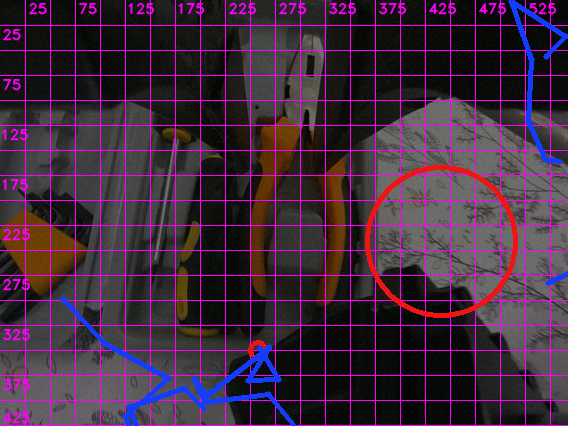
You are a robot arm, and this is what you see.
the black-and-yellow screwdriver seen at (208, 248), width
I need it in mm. About 24 mm.
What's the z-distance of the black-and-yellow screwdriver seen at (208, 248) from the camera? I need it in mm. That's 156 mm.
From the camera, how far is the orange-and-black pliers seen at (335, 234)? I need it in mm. The camera is 168 mm from the orange-and-black pliers seen at (335, 234).
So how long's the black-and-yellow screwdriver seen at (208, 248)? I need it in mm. About 82 mm.
